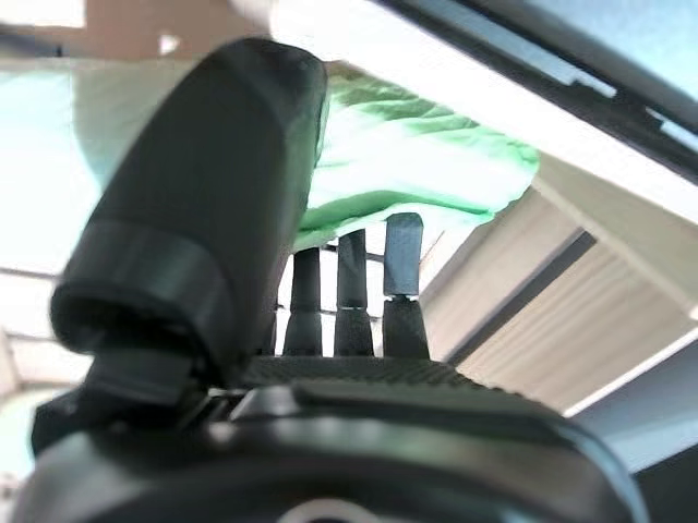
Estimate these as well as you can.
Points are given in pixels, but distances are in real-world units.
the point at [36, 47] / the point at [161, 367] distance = 18.3 centimeters
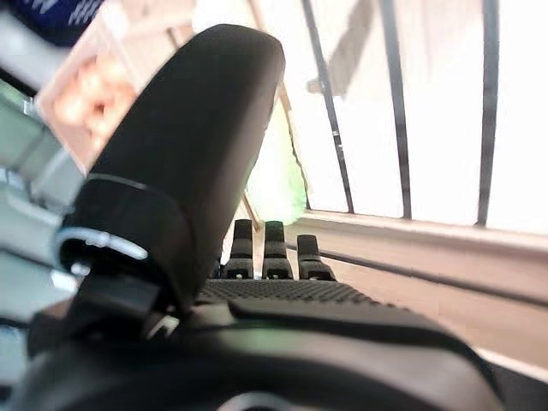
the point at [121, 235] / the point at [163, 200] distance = 1.0 centimeters
